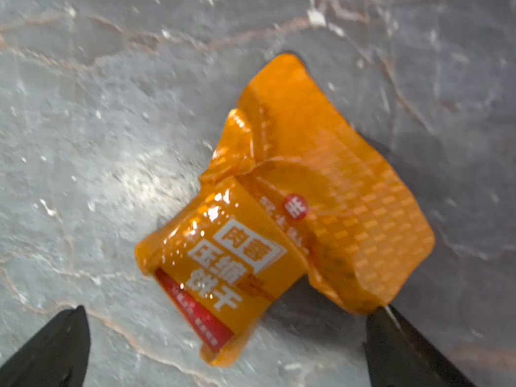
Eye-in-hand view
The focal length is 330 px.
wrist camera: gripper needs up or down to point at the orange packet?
up
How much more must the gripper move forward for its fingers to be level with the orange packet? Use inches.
0.5in
